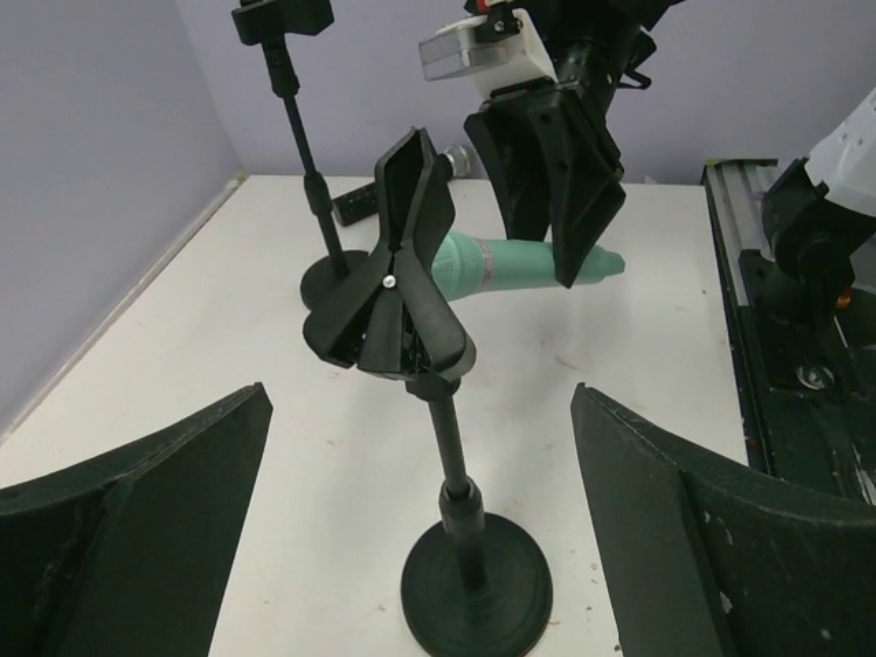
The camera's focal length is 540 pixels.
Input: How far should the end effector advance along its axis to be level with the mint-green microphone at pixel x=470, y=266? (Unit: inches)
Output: about 6.1 in
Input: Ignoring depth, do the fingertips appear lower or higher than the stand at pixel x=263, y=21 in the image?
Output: lower
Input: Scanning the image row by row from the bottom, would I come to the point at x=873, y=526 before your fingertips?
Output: yes
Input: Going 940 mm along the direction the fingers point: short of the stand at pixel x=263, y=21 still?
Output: no
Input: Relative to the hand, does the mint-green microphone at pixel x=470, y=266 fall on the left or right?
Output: right
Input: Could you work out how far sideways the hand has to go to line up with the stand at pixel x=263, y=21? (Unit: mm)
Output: 139 mm to the left
